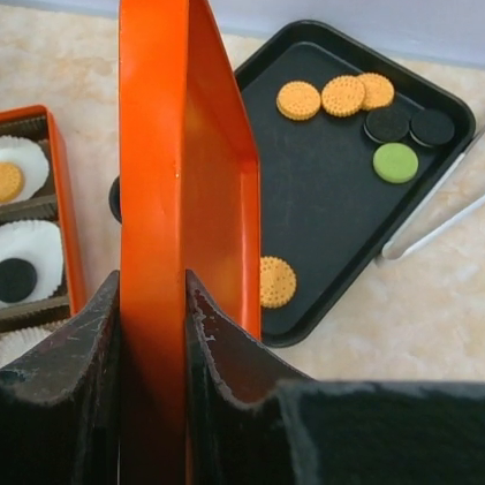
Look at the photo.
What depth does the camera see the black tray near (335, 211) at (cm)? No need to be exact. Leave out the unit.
51
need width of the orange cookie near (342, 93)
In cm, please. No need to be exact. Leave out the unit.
5
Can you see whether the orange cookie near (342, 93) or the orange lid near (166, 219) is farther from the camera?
orange cookie
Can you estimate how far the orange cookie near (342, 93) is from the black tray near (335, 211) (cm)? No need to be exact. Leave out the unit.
14
